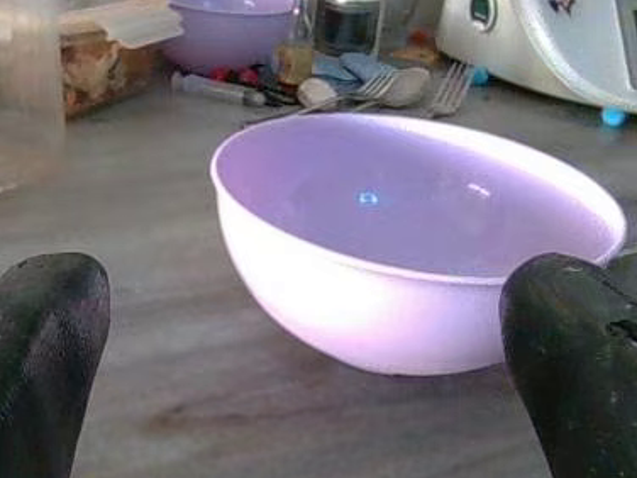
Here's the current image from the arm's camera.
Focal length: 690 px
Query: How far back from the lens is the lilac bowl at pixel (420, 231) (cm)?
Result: 28.5cm
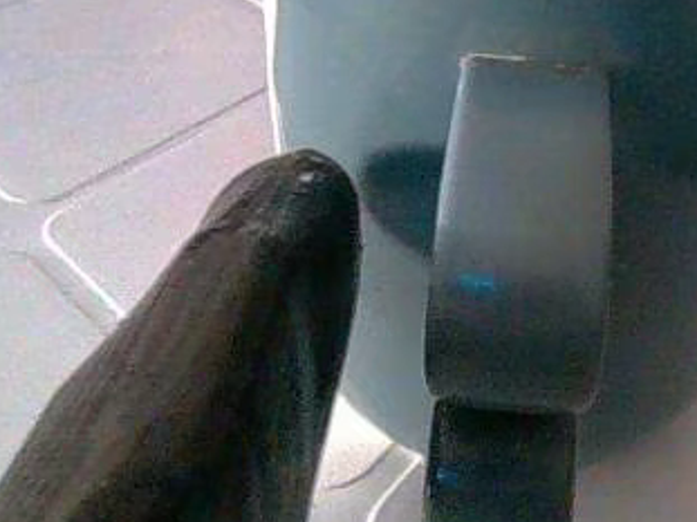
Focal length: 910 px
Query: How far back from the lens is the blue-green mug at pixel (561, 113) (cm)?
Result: 8.4cm
